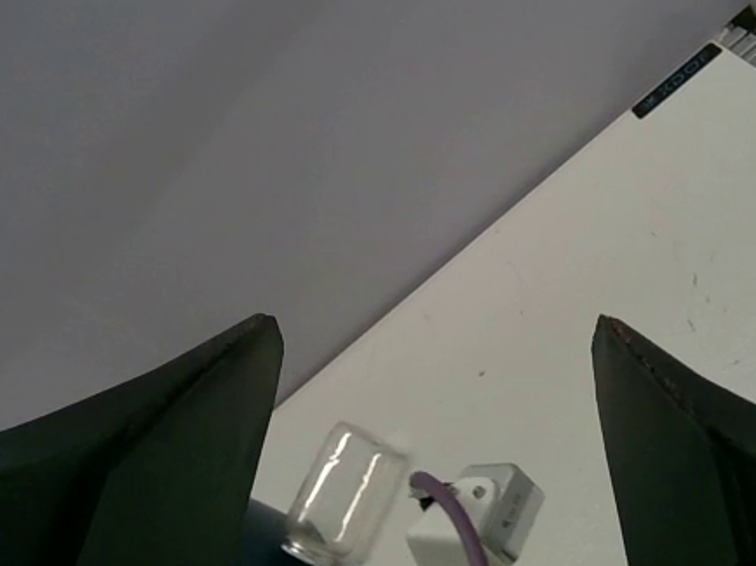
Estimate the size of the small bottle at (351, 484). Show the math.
Physical size: about 12.7 cm
Opposite edges: (312, 563), (375, 438)
Apparent size = sqrt((375 - 312)^2 + (563 - 438)^2) = 140 px
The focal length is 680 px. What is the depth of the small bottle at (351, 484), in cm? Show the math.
Depth = focal length * physical size / apparent size = 680 * 12.7 / 140 = 61.7 cm
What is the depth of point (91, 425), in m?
0.085
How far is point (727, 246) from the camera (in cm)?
55.3
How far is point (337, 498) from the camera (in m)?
0.655
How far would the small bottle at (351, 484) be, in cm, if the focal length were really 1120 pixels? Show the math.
Depth = focal length * physical size / apparent size = 1120 * 12.7 / 140 = 101.6 cm
